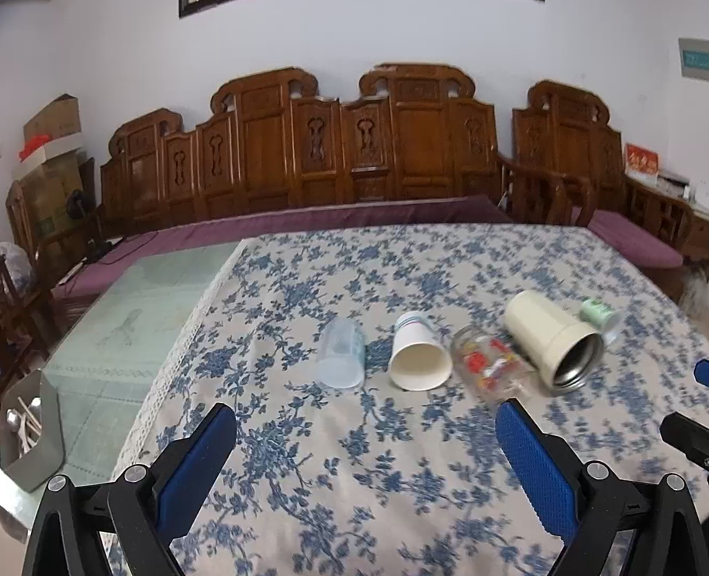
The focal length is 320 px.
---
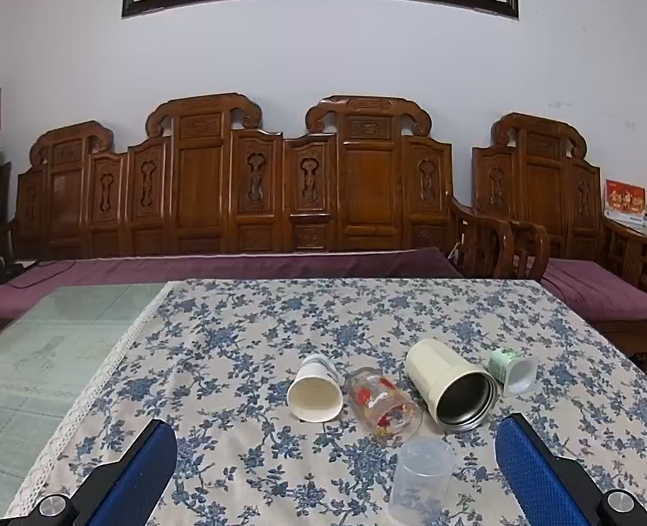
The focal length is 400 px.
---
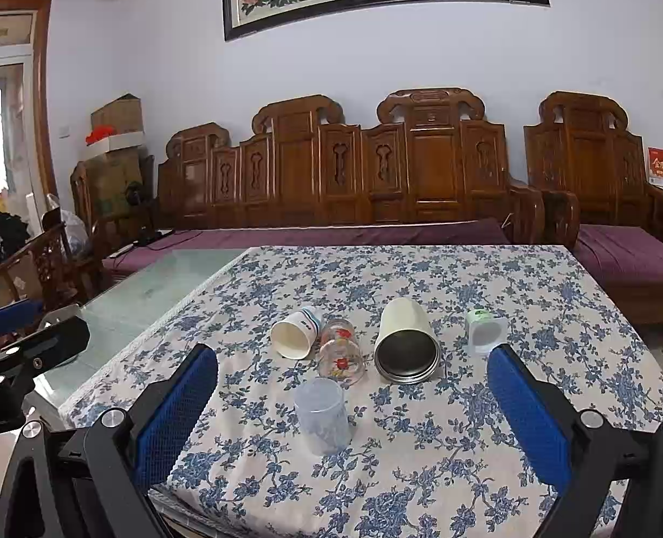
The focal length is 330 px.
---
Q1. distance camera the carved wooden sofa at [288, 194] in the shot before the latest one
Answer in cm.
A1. 160.0

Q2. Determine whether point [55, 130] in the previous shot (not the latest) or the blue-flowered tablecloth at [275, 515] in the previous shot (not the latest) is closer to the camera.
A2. blue-flowered tablecloth at [275, 515] in the previous shot (not the latest)

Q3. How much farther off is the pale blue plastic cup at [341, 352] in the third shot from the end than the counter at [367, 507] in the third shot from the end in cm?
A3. 12.2

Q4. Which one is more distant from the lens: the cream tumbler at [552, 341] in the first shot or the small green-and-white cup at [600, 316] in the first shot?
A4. small green-and-white cup

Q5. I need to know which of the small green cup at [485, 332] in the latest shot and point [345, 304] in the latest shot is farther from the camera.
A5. point [345, 304] in the latest shot

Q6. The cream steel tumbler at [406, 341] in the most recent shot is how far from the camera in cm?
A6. 46.8

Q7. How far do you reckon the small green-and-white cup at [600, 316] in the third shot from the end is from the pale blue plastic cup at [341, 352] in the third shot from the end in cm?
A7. 37.2

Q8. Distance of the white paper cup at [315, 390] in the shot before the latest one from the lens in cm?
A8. 47.9

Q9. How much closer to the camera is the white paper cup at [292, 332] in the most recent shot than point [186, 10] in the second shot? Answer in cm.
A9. 91.9

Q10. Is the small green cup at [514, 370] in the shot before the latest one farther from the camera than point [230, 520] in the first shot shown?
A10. Yes.

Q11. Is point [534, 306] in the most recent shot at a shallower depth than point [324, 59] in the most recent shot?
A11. Yes.

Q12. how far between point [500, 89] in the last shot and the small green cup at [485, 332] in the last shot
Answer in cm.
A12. 138.4

